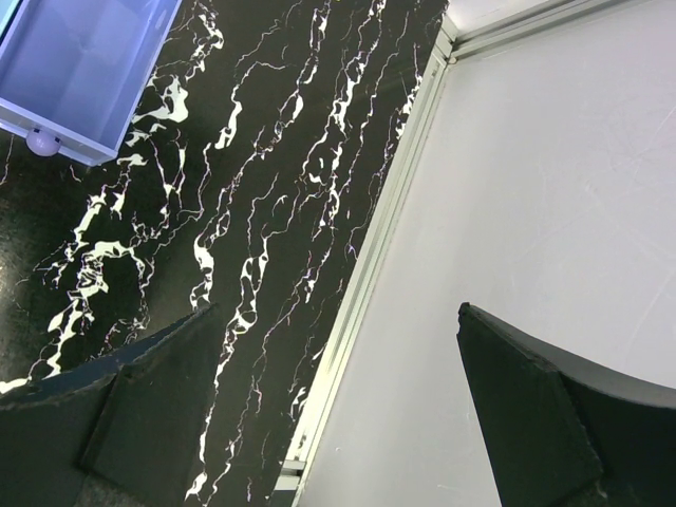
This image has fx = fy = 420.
What is the depth gap between the gripper fingertips and the light blue bin at pixel (78, 58), along the approach direction only? -> 24 cm
Which way should the end effector shift to line up with the light blue bin at pixel (78, 58), left or right? -> Left
